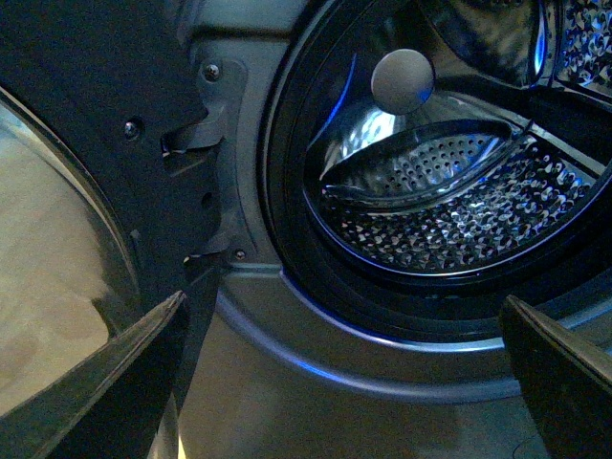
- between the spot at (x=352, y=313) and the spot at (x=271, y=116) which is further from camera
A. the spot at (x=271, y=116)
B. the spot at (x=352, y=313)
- B
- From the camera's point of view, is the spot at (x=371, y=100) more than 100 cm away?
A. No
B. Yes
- A
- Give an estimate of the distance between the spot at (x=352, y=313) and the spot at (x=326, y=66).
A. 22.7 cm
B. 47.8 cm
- A
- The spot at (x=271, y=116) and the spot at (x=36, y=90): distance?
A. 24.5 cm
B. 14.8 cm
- B
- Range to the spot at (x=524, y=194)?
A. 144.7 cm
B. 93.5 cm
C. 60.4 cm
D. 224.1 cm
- C
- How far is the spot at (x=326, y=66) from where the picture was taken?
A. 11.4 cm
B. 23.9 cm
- B
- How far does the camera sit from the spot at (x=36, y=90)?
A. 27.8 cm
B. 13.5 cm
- B
